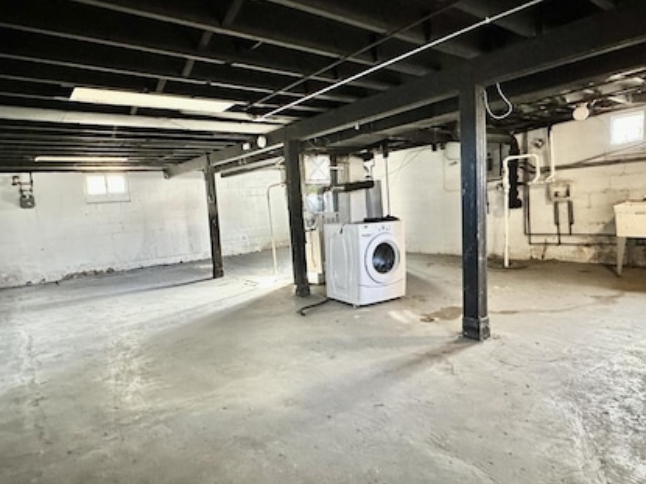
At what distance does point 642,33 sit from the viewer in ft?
7.58

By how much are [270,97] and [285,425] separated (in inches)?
110

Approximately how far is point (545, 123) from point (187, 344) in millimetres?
6199

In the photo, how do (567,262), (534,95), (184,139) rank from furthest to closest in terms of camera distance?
(567,262), (184,139), (534,95)

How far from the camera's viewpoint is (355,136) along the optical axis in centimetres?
550

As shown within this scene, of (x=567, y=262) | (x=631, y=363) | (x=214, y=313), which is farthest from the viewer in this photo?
(x=567, y=262)

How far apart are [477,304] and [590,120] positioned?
4574 millimetres

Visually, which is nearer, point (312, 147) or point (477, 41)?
point (477, 41)

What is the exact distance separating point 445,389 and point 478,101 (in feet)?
6.98

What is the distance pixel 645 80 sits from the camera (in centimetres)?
421

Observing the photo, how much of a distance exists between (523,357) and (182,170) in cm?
684

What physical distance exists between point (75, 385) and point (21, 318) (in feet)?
9.51

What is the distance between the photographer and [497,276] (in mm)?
5902

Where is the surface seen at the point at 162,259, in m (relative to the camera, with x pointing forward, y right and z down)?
(8.82, -3.63, 0.39)

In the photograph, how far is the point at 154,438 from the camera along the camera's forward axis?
2.04m

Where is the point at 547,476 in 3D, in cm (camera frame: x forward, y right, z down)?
(166, 91, 96)

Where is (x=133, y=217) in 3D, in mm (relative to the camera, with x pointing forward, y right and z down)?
(8435, -4114, -526)

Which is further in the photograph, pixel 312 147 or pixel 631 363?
pixel 312 147

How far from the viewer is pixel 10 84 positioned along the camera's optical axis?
9.70ft

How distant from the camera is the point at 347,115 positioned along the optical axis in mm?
4170

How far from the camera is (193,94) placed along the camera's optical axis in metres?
3.46

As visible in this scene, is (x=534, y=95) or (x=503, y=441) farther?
(x=534, y=95)

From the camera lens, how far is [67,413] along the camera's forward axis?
7.69 feet
